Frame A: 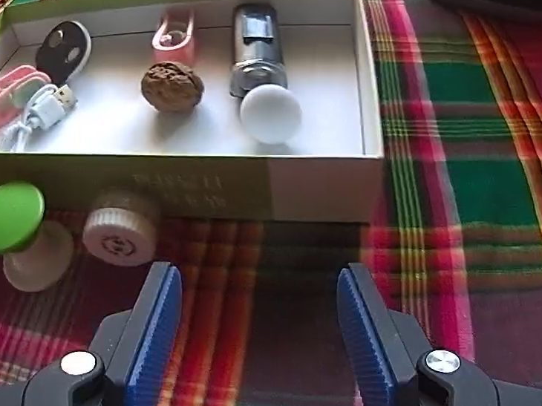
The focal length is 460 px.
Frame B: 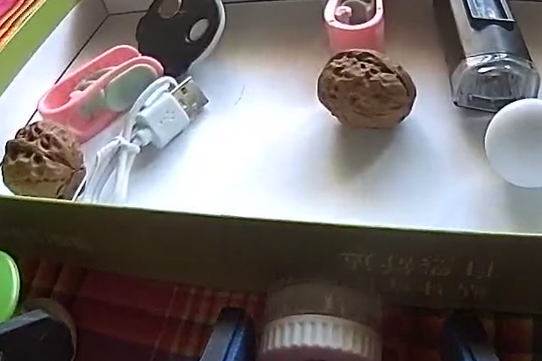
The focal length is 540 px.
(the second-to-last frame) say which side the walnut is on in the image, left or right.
left
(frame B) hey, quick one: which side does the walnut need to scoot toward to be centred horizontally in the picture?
left
